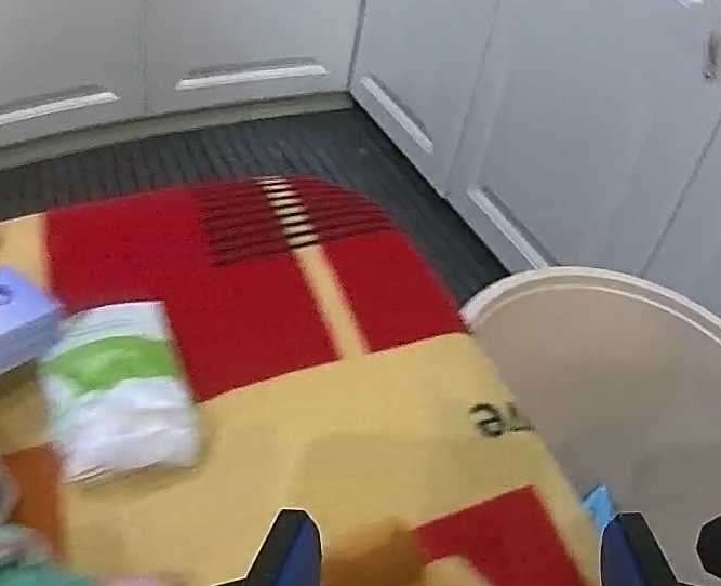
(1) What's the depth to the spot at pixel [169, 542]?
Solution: about 8.5 in
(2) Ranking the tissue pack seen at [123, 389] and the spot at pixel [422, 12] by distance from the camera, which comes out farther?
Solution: the spot at pixel [422, 12]
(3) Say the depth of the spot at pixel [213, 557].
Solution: about 8.4 in
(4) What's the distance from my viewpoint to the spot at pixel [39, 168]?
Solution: about 49.7 in
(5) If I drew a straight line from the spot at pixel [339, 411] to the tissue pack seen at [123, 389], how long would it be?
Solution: about 3.4 in
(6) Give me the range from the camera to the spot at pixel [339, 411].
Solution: about 10.4 in
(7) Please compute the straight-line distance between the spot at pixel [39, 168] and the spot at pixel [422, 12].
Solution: about 32.2 in
